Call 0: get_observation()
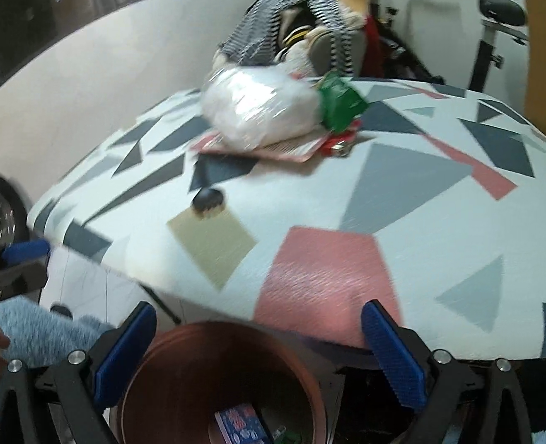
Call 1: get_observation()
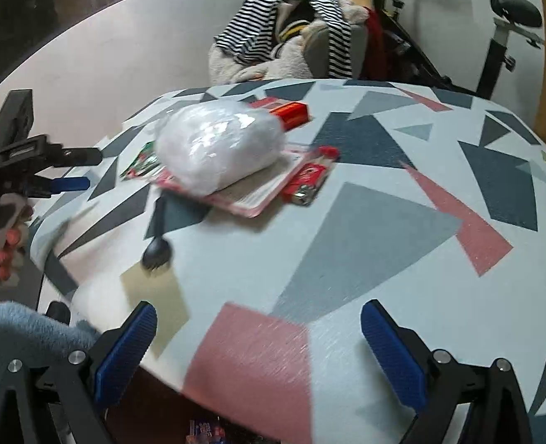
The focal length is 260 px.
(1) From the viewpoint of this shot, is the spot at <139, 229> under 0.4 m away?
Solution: Yep.
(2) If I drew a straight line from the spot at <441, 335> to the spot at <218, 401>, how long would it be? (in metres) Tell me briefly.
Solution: It's about 0.133 m.
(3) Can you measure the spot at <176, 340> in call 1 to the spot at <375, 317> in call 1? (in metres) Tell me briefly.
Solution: Close to 0.121 m.
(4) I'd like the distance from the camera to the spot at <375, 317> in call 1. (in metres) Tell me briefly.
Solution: About 0.099 m.
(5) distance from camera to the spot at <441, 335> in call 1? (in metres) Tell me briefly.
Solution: Estimated at 0.111 m.
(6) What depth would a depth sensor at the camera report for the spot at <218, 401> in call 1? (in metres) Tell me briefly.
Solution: Somewhere near 0.115 m.
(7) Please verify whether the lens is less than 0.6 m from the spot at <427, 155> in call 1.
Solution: Yep.
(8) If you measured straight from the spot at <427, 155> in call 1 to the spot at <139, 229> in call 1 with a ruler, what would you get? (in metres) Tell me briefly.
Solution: Somewhere around 0.309 m.
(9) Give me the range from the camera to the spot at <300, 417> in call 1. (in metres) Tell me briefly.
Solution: The depth is 0.101 m.
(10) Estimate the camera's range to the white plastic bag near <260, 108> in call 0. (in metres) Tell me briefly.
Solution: 0.210 m, roughly.
